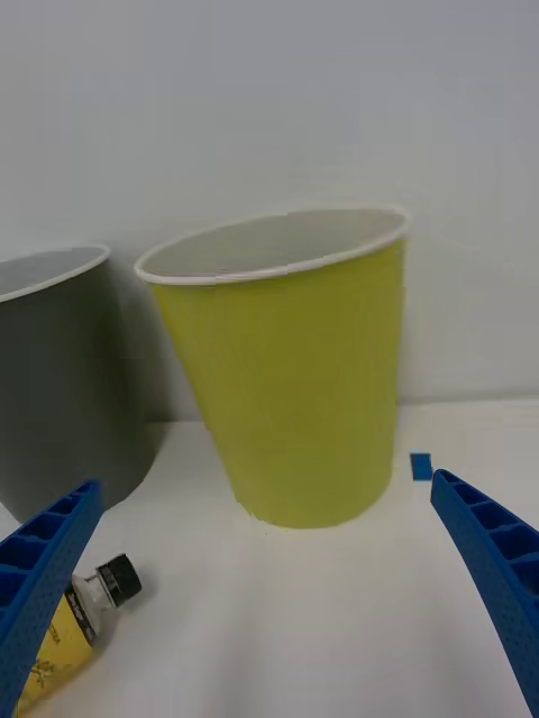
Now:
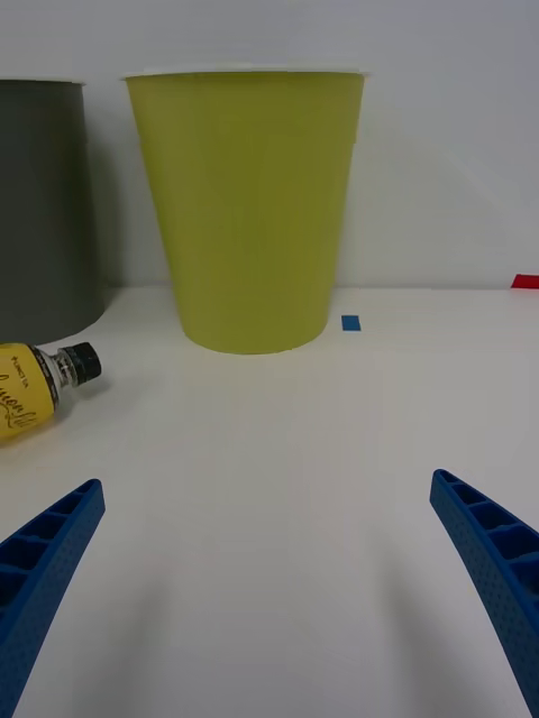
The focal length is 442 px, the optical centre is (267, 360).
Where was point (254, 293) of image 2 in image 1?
[303, 474]
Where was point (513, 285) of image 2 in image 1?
out of view
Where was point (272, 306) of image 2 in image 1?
[325, 483]
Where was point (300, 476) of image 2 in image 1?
out of view
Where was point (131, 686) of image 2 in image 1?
out of view
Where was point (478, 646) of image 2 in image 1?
out of view
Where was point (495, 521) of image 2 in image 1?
on the gripper
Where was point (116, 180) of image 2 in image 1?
[154, 322]
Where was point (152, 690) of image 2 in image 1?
out of view
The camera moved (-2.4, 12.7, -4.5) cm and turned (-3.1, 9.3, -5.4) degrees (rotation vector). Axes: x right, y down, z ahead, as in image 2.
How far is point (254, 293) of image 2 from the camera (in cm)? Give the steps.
Same point in image 1: (303, 474)
Lens distortion: small
With the camera's turn undone = (303, 474) rotated by (3.1, -9.3, 5.4) degrees = (222, 448)
Disparity in y = 448 − 293 = 155 px
Pixels from centre = 448 − 360 = 88 px
Depth = (focal length × move down − pixels from centre × move ahead) ÷ disparity = (442 × 12.7 − 88 × (-4.5)) ÷ 155 = (5613.4 − (-396)) ÷ 155 = 6009.4 ÷ 155 = 38.8 cm
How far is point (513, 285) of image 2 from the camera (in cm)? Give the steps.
Same point in image 1: out of view, so can't triangulate
Estimated depth ≈ 56.2 cm
